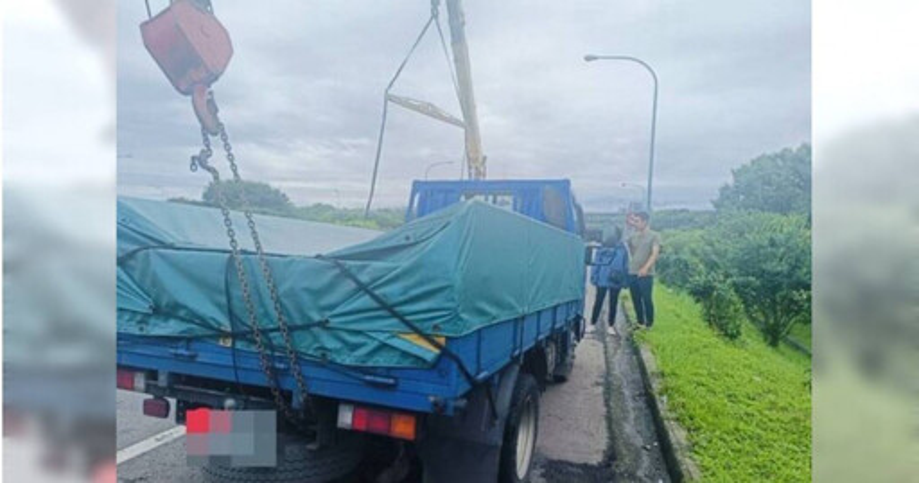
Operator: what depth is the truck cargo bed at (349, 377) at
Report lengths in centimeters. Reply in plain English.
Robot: The camera is 296 centimetres from the truck cargo bed at (349, 377).
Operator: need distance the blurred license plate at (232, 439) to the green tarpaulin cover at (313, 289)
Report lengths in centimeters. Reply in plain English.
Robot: 84 centimetres
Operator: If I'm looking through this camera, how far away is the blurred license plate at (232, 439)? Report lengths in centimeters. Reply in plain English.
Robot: It's 309 centimetres away.
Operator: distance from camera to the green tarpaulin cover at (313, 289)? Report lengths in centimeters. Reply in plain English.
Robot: Maybe 299 centimetres.
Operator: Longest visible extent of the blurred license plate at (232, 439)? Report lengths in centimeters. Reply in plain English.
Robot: It measures roughly 44 centimetres.
